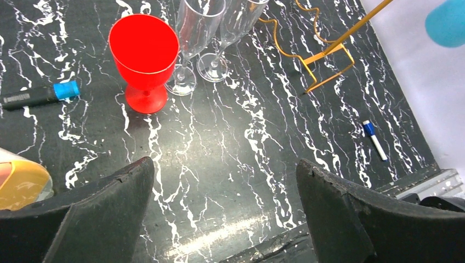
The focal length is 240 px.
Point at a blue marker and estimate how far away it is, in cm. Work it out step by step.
Pixel: (368, 127)
Edges: (365, 120), (385, 161)
Size in the image = √((385 - 365)² + (161 - 120)²) = 46 px
Physical size ≈ 11.3 cm
Distance = focal length × physical size / size in the image = 240 × 11.3 / 46 = 59.0 cm
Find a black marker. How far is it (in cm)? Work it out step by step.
Pixel: (47, 94)
Edges: (37, 87), (41, 105)
Size in the image = √((41 - 37)² + (105 - 87)²) = 18 px
Physical size ≈ 2.8 cm
Distance = focal length × physical size / size in the image = 240 × 2.8 / 18 = 37.3 cm
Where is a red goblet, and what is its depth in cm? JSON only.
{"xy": [142, 38], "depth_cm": 32.5}
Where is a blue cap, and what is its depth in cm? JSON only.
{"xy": [67, 90], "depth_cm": 38.6}
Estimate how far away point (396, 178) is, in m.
0.592
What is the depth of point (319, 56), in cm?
54.9
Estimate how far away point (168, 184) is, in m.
0.414
